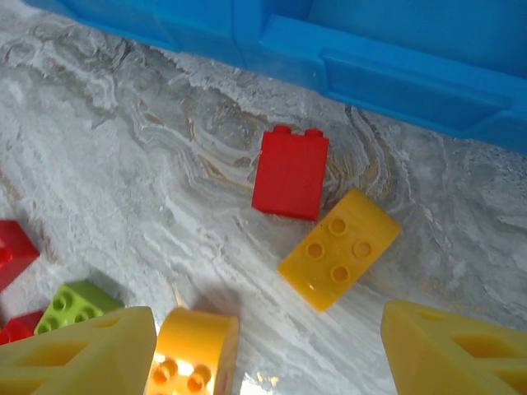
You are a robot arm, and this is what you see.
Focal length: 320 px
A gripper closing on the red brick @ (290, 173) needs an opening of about 3.2 centimetres.
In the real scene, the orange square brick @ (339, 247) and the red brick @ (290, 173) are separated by 4.3 centimetres, point to point.
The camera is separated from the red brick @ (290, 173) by 15.1 centimetres.
